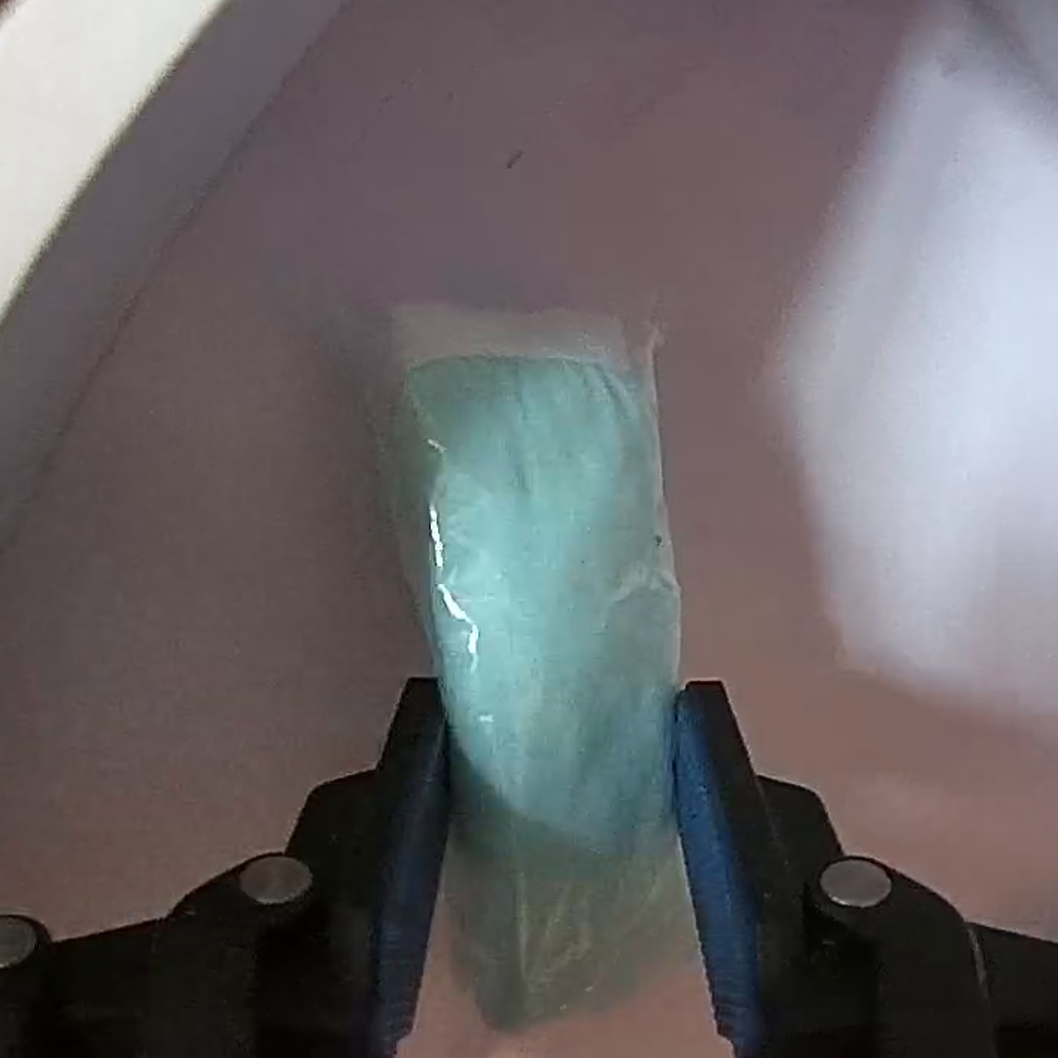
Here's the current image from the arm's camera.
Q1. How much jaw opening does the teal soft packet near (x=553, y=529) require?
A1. 3.3 centimetres.

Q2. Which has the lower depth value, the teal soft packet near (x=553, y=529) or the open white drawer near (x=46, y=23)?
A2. The open white drawer.

